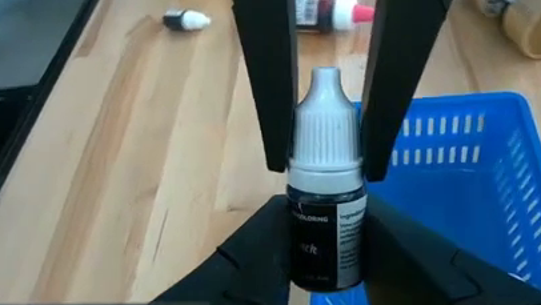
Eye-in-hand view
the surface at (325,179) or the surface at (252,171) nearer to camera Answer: The surface at (325,179)
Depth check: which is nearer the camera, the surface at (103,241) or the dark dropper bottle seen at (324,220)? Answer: The dark dropper bottle seen at (324,220)
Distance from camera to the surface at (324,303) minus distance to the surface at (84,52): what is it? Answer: Roughly -9.9 inches
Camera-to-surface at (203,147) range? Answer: Roughly 13.3 inches
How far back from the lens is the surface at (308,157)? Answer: Roughly 3.5 inches
